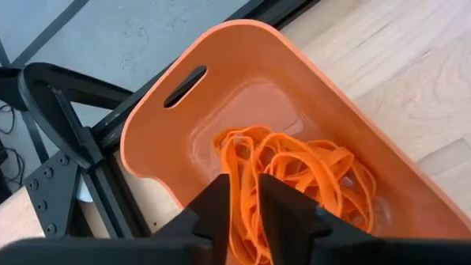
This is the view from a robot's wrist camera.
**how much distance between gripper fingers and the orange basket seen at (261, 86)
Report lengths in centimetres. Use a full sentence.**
The gap from the gripper tips to the orange basket seen at (261, 86) is around 8.3 cm.

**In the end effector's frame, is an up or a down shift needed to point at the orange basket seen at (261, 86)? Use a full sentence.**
In the gripper's frame, pointing straight at the orange basket seen at (261, 86) requires the gripper to move up.

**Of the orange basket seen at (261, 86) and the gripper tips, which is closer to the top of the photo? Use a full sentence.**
The orange basket seen at (261, 86) is closer to the top edge than the gripper tips.

